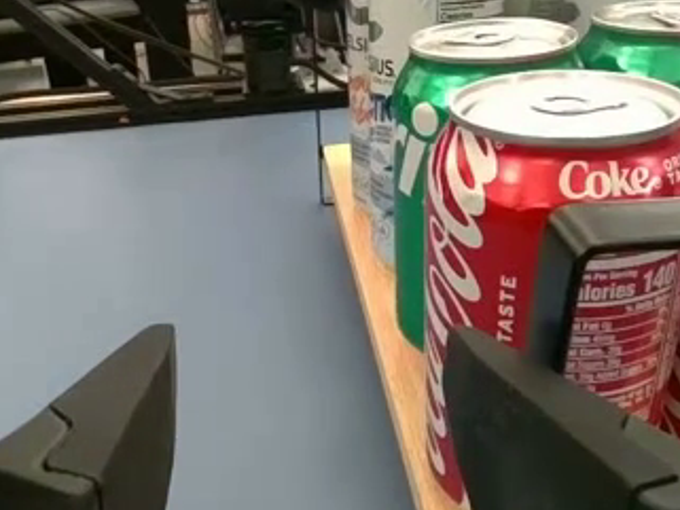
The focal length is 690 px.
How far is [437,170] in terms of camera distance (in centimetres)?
17.0

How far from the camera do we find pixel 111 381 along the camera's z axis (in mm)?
81

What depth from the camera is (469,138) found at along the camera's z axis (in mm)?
164

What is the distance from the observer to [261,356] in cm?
33.0

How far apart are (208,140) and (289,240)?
229 millimetres

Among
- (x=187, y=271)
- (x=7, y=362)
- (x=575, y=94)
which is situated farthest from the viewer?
(x=187, y=271)

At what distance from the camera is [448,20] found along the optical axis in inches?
11.16

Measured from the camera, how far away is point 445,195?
0.546 ft

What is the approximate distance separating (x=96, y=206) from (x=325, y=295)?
21.8 cm

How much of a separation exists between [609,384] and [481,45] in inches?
4.59

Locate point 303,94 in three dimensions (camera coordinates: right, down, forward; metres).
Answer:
(-0.041, -0.172, 0.734)

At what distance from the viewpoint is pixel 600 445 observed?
72 mm

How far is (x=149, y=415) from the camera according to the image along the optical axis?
8.1 cm

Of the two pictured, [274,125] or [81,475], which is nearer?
[81,475]

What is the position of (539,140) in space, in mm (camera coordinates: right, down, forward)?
(42, -25, 153)

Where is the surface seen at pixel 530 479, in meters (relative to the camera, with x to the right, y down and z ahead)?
(0.021, 0.026, 0.082)

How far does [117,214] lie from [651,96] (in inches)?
15.34

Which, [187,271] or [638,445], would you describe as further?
[187,271]

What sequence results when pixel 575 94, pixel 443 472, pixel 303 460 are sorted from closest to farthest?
pixel 575 94, pixel 443 472, pixel 303 460

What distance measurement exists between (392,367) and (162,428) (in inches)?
6.43

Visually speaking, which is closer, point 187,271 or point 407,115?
point 407,115

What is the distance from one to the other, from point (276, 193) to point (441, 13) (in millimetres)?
254

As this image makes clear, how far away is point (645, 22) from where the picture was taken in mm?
236
